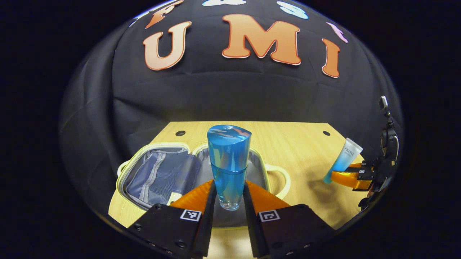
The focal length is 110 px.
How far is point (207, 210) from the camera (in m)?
0.073
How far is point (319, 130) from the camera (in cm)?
61.7
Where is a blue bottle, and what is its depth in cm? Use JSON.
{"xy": [229, 137], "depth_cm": 9.1}
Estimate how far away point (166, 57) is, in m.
0.404
